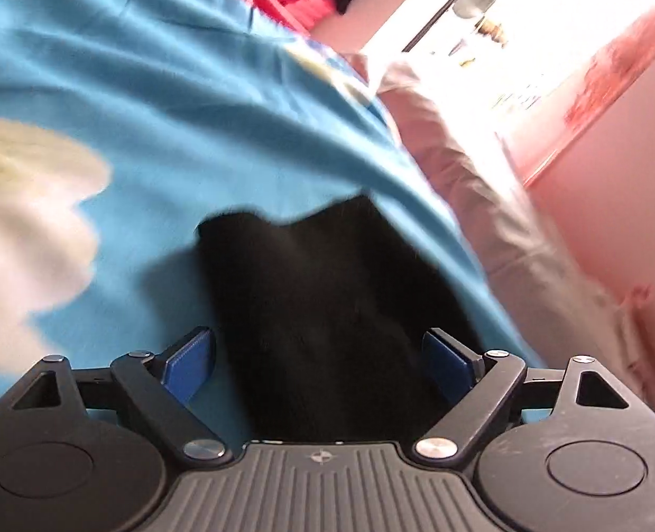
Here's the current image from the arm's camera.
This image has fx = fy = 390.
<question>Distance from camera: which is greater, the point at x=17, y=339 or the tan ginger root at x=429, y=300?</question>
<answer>Can't see any tan ginger root.</answer>
<question>I want to know how far the point at x=569, y=18 is from the camera.</question>
<answer>125.3 centimetres.</answer>
<question>Which is more close to camera, the point at x=491, y=175 or the point at x=302, y=142?</question>
<answer>The point at x=302, y=142.</answer>
<question>Find a pink wall and give the pixel.</question>
<answer>x=654, y=170</answer>
